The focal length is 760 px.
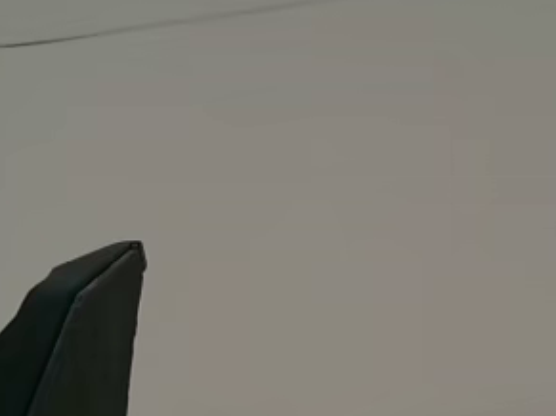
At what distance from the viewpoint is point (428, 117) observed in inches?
12.92

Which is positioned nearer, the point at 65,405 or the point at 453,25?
the point at 65,405

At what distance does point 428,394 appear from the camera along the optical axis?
0.215 metres

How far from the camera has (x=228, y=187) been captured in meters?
0.295

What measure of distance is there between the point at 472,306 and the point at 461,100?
0.128 m

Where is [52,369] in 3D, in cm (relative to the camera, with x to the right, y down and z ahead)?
(-2.6, 1.9, 8.8)

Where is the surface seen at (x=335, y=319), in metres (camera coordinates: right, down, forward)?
(0.018, 0.036, 0.239)

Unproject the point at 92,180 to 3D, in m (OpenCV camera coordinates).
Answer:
(-0.073, -0.011, 0.304)

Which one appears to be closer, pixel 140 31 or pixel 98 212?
pixel 98 212

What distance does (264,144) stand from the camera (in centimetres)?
31.8

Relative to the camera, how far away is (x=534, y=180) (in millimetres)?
290

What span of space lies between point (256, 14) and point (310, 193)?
163mm

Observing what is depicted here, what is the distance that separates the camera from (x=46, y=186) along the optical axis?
0.302 meters

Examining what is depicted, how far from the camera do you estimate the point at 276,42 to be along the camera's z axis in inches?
15.31

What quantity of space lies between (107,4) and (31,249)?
0.681ft

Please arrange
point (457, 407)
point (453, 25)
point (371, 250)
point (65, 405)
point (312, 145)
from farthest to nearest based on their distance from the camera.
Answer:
point (453, 25)
point (312, 145)
point (371, 250)
point (457, 407)
point (65, 405)

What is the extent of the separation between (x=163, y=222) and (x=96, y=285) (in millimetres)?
176

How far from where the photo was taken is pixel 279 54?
379 millimetres

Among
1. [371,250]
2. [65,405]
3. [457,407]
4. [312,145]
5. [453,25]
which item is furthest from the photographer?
[453,25]

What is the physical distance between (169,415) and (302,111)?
0.542 ft

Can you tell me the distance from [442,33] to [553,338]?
20.9 cm

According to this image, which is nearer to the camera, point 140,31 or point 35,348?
point 35,348

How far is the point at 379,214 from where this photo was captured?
0.914 feet
